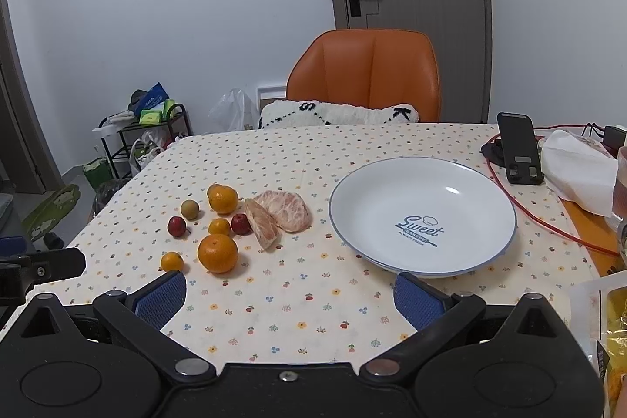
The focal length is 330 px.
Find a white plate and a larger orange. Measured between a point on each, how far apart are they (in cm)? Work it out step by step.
White plate: at (432, 217), depth ≈ 35.3 cm
Larger orange: at (217, 253), depth ≈ 31.9 cm
Gap across the image ≈ 24.1 cm
Depth gap = 35.3 - 31.9 = 3.4 cm
Total distance = √(gap across the image² + depth gap²) = √(24.1² + 3.4²) = 24.3 cm
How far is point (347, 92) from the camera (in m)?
0.933
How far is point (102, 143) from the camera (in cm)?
201.6
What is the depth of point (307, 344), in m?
0.250
